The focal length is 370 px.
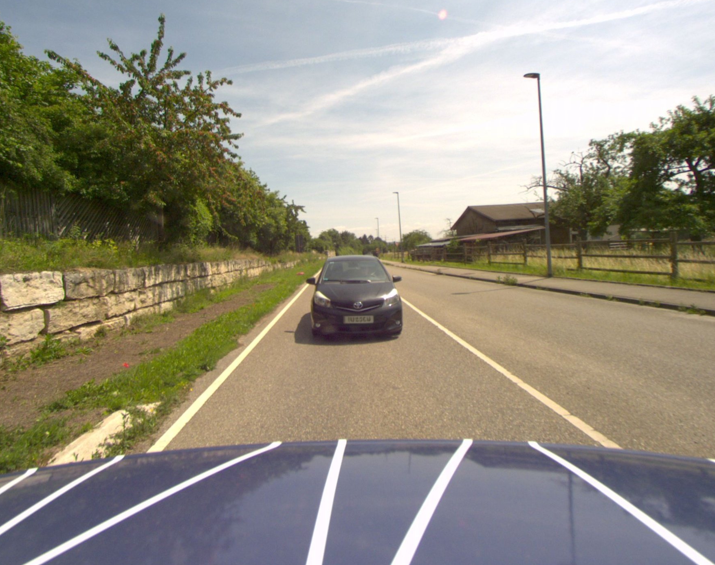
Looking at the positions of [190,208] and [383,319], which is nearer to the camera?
[383,319]

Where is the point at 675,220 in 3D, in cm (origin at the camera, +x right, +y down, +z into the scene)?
(1449, -290, 1741)

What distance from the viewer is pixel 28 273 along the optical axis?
20.0 ft

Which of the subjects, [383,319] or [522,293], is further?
[522,293]

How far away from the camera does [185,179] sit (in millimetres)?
11151

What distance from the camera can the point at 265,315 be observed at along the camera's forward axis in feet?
32.6

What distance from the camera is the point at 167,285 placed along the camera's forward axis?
10.4 meters

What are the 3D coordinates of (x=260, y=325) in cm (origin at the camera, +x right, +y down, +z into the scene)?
(-235, 101, 889)

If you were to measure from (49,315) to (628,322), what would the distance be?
430 inches

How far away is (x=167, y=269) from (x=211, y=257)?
208 inches

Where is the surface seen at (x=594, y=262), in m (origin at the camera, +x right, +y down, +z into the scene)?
(9.51, -0.85, 15.37)

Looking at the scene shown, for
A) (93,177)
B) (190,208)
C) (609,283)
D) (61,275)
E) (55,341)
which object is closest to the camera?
(55,341)

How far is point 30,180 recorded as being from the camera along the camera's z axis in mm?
7018

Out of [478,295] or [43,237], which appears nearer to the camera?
[43,237]

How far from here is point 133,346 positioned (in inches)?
285

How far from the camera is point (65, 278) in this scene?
662 cm

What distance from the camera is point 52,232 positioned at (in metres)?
8.66

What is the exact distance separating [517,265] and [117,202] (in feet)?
58.2

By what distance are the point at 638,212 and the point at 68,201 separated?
25.1 metres

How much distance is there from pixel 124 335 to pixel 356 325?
5.18 meters

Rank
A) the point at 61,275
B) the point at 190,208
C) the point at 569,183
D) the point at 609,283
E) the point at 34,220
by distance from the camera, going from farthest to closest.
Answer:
the point at 569,183
the point at 190,208
the point at 609,283
the point at 34,220
the point at 61,275

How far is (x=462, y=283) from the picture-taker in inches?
671

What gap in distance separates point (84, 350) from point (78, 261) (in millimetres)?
2118
